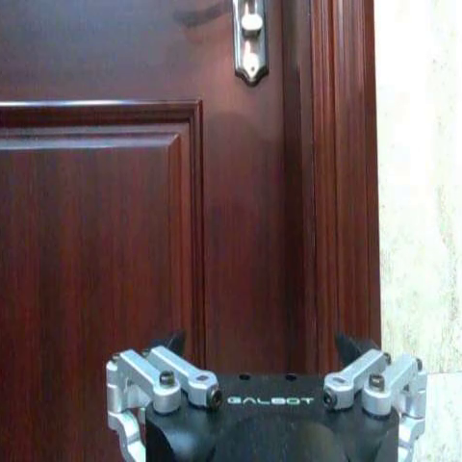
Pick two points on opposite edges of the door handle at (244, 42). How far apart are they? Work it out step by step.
True size ≈ 4.4 cm
Endpoints: (233, 43), (266, 42)
Size in pixels = √((266 − 233)² + (43 − 42)²) = 33 px
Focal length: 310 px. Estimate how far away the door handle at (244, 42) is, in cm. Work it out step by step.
Depth = focal length × true size / size in pixels = 310 × 4.4 / 33 = 41.3 cm
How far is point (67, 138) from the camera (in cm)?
41.7
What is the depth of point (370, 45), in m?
0.325
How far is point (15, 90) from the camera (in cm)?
41.2
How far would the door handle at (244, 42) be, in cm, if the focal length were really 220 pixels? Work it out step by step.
Depth = focal length × true size / size in pixels = 220 × 4.4 / 33 = 29.3 cm
